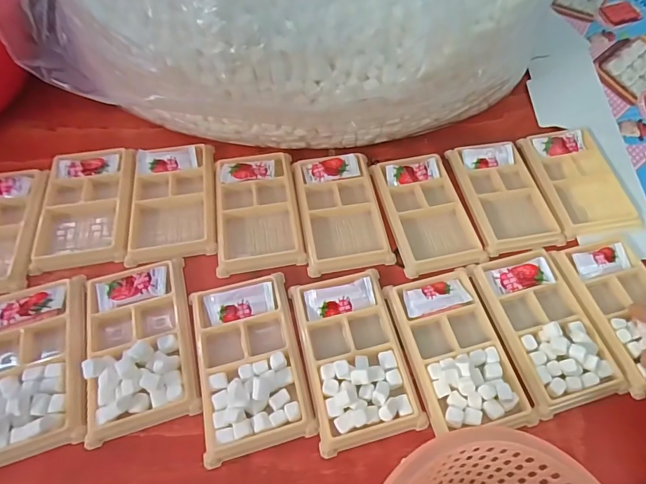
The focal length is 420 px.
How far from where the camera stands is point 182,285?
15.04 inches

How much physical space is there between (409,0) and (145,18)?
20.7 centimetres

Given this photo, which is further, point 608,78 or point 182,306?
point 608,78

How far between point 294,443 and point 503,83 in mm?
420

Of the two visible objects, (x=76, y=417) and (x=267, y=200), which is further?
(x=267, y=200)

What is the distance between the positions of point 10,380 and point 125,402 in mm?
90

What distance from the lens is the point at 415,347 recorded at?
33.5cm

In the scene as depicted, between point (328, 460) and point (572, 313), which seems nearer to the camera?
point (328, 460)

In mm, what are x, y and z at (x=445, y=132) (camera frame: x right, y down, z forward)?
(143, -128, 482)

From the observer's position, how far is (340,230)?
0.41m

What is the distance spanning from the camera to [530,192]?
422 mm

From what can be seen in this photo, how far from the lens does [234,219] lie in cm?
41.7

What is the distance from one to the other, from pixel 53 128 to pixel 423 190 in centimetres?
40.6

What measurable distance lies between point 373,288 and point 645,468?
0.787ft

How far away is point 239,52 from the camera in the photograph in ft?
1.12

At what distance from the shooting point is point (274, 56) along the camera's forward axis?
1.156 ft

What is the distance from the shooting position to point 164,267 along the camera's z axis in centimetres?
38.3

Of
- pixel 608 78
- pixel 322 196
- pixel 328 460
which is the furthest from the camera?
pixel 608 78

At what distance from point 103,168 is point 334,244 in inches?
9.64

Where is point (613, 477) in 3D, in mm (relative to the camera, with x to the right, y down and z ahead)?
(209, 170, 285)

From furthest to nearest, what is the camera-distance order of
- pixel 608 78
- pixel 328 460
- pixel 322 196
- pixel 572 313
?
1. pixel 608 78
2. pixel 322 196
3. pixel 572 313
4. pixel 328 460

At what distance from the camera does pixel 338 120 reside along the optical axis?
0.41m

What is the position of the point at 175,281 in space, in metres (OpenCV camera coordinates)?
(-0.125, 0.034, 0.379)
